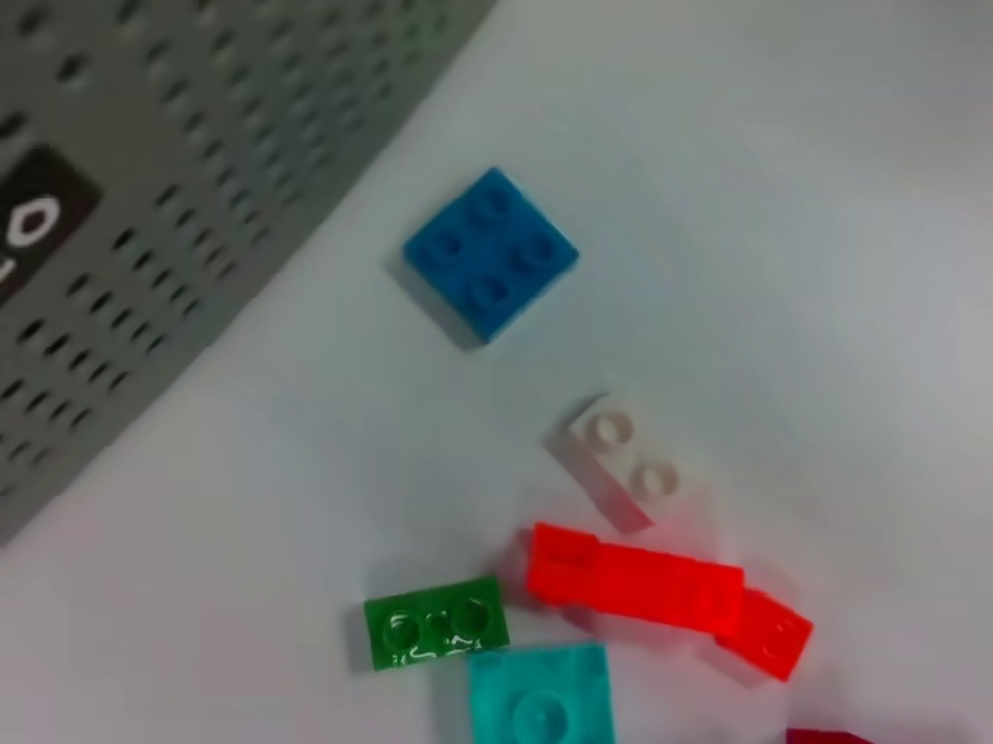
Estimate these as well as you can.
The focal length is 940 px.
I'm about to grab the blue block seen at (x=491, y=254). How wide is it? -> Around 3.1 centimetres.
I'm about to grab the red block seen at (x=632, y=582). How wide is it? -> Around 1.5 centimetres.
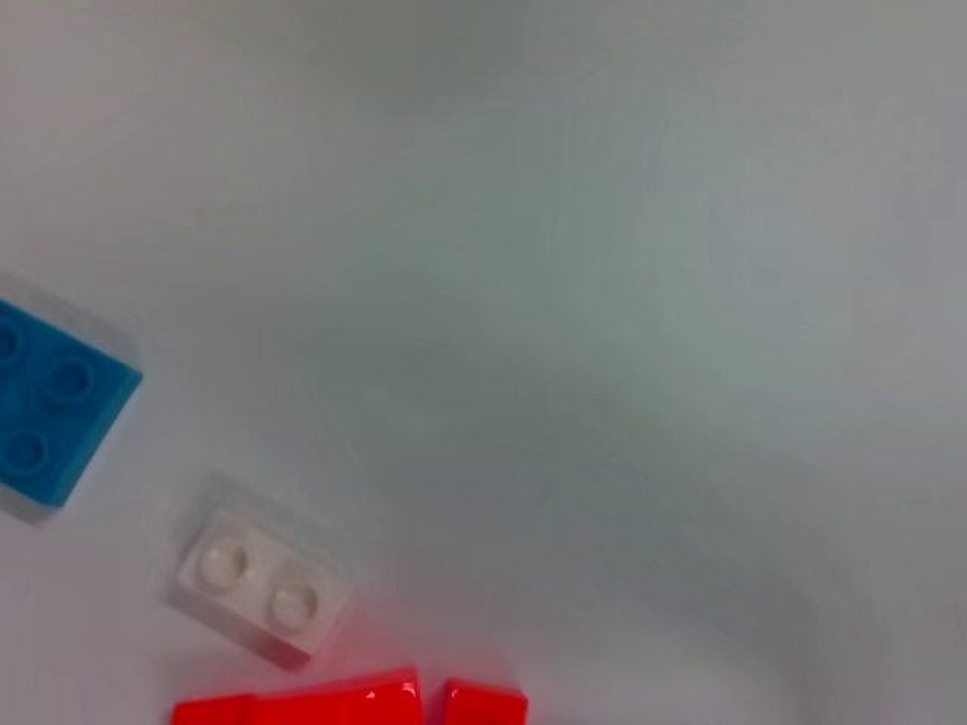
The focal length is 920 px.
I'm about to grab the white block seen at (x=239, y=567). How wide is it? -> Around 1.6 centimetres.
